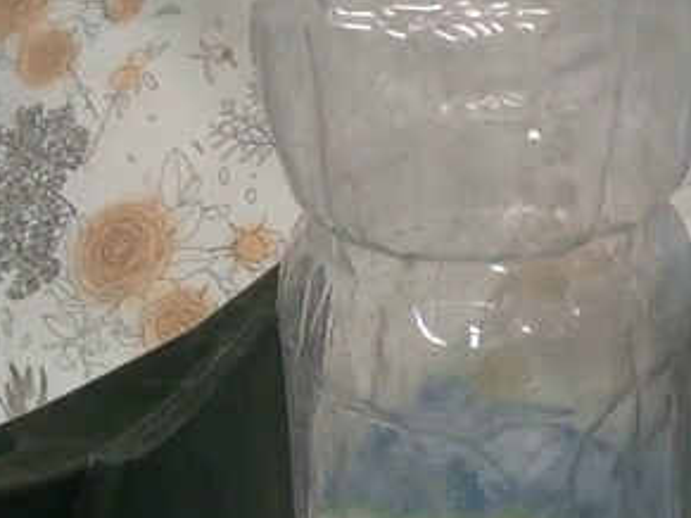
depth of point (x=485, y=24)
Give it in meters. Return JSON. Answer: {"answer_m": 0.085}
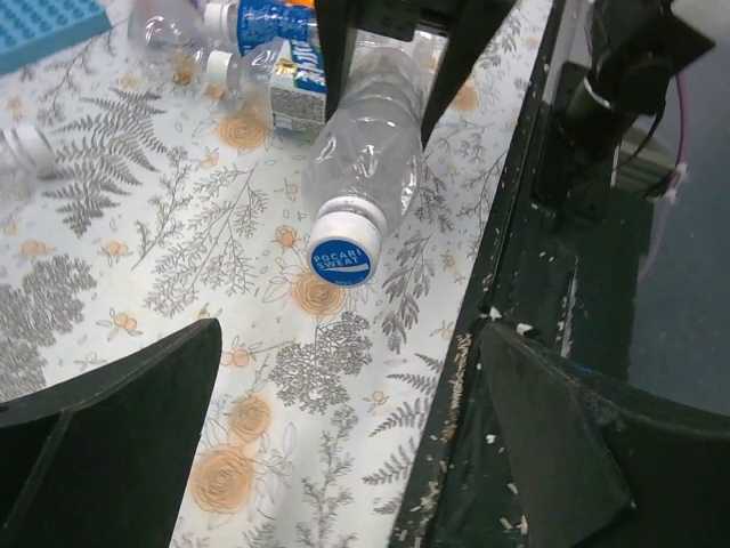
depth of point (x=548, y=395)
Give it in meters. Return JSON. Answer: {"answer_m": 0.101}
